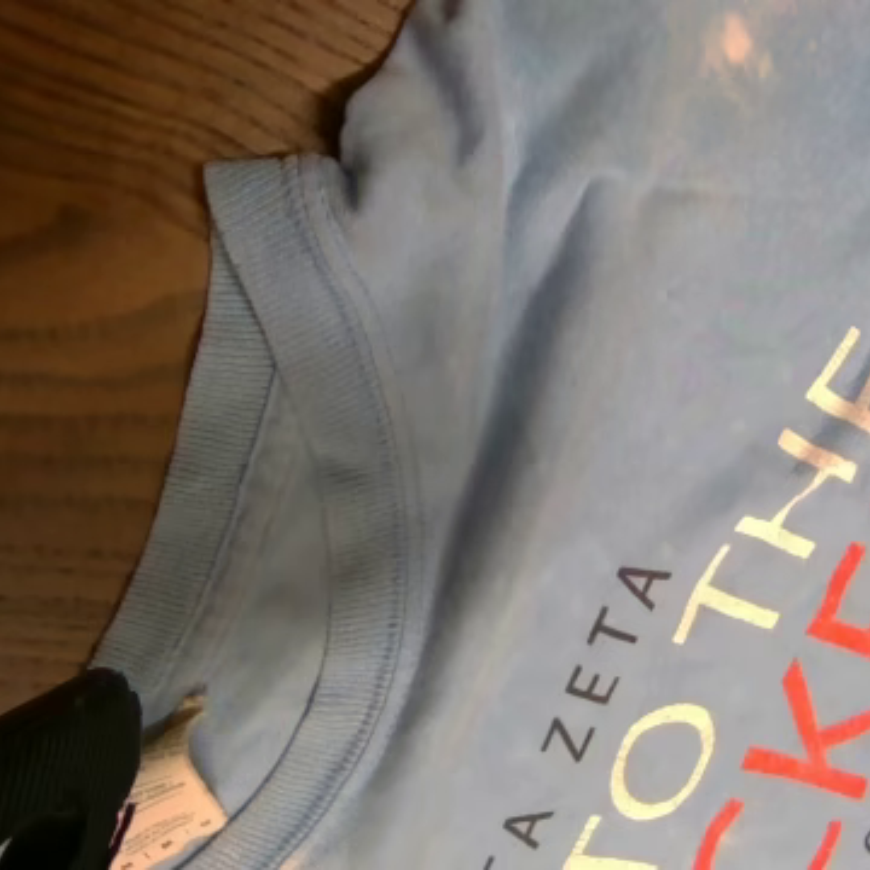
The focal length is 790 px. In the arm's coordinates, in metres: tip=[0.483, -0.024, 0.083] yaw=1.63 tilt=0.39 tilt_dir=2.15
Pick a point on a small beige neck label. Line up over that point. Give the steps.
Small beige neck label: at (177, 818)
Going straight down, the gripper lands at: (379, 489)
Offset right in the image ≈ -0.049 m
Offset up in the image ≈ -0.072 m
Image right, in the arm's axes = (cos(yaw), sin(yaw)) = (cos(1.63), sin(1.63)) = (-0.059, 0.998)
Image up, in the arm's axes = (-sin(yaw), cos(yaw)) = (-0.998, -0.059)
Move = offset right × image right + offset up × image up = -0.049 × (-0.059, 0.998) + (-0.072) × (-0.998, -0.059) = (0.075, -0.045) m
Target = tip + move = (0.483, -0.024) + (0.075, -0.045) = (0.558, -0.069) m
Distance to move = √(0.075² + (-0.045)²) = 0.087 m
Already lined up (within 0.02 m)? 0.087 ≥ 0.02, so no
